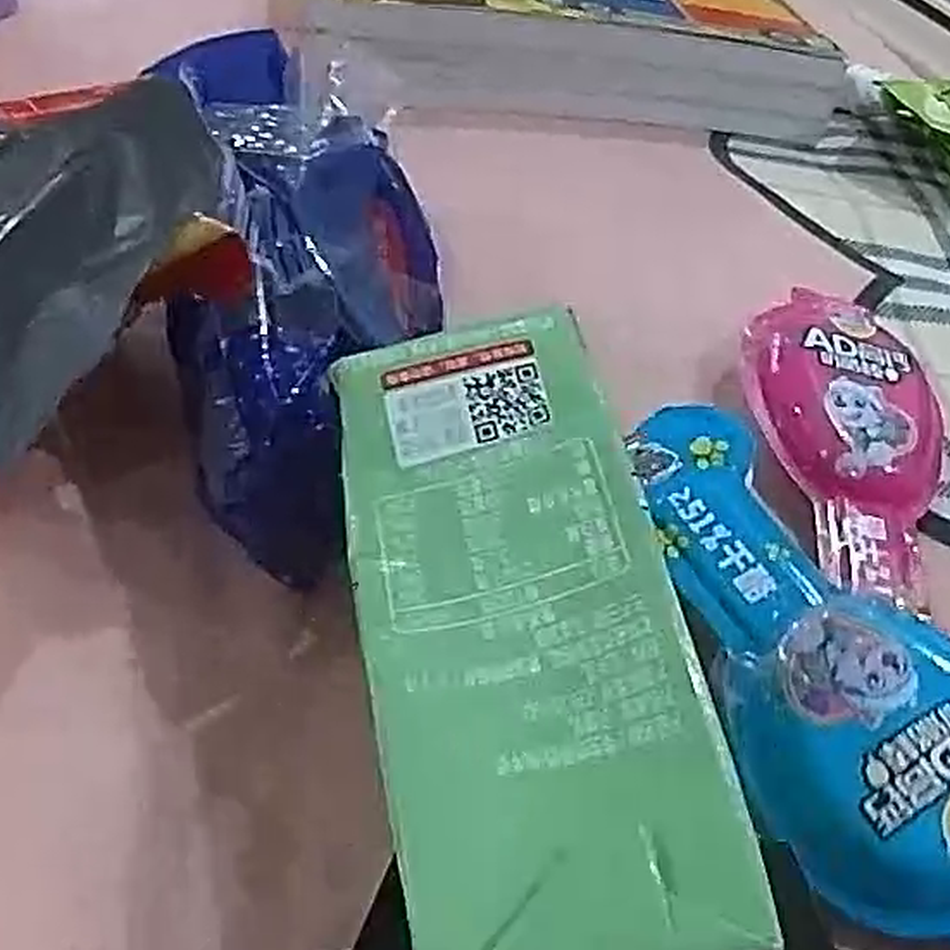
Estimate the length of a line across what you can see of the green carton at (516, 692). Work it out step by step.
Actual size ≈ 3.3 cm
Opposite edges: (373, 722), (694, 655)
Apparent size = √((694 − 373)² + (722 − 655)²) = 328 px
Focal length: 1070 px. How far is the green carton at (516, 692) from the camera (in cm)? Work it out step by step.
Depth = focal length × actual size / apparent size = 1070 × 3.3 / 328 = 10.8 cm
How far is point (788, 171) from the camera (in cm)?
28.1
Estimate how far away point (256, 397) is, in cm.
13.9
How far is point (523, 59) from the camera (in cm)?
26.3
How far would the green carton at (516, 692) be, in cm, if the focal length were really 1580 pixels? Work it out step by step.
Depth = focal length × actual size / apparent size = 1580 × 3.3 / 328 = 15.9 cm
